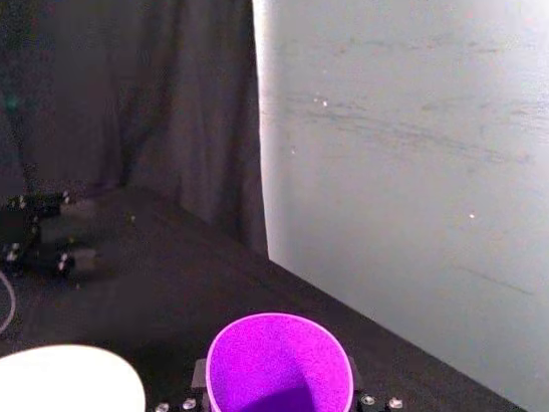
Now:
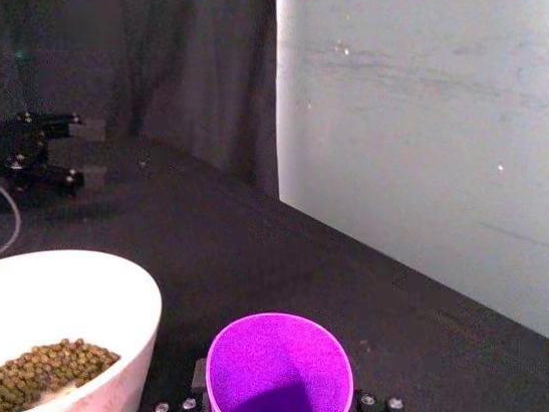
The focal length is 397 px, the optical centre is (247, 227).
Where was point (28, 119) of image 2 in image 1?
[22, 203]
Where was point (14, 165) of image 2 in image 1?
[9, 255]
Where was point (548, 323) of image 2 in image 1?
[527, 363]
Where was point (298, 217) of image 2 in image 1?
[281, 275]
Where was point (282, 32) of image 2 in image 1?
[264, 82]
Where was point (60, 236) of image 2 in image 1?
[54, 305]
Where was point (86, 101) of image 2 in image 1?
[78, 156]
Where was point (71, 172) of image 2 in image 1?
[63, 257]
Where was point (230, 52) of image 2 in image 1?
[215, 104]
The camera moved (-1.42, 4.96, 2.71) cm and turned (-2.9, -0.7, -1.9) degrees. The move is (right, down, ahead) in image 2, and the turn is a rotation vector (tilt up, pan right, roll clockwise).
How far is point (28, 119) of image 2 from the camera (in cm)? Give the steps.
In image 1: (22, 203)
Lens distortion: small
Without the rotation = (22, 203) rotated by (2.9, 0.7, 1.9) degrees = (29, 176)
Disparity in y = 176 - 119 = 57 px
Pixels from centre = 176 - 227 = -51 px
Depth = (focal length · move down - pixels from centre · move ahead) / disparity = (397 · 4.96 - (-51) · 2.71) / 57 = (1969.12 - (-138.21)) / 57 = 2107.33 / 57 = 37.0 cm
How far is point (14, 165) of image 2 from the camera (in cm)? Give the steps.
In image 1: (9, 255)
Lens distortion: small
Without the rotation = (9, 255) rotated by (2.9, 0.7, 1.9) degrees = (16, 227)
Disparity in y = 227 - 165 = 62 px
Pixels from centre = 227 - 227 = 0 px
Depth = (focal length · move down - pixels from centre · move ahead) / disparity = (397 · 4.96 - 0 · 2.71) / 62 = (1969.12 - 0) / 62 = 1969.12 / 62 = 31.8 cm
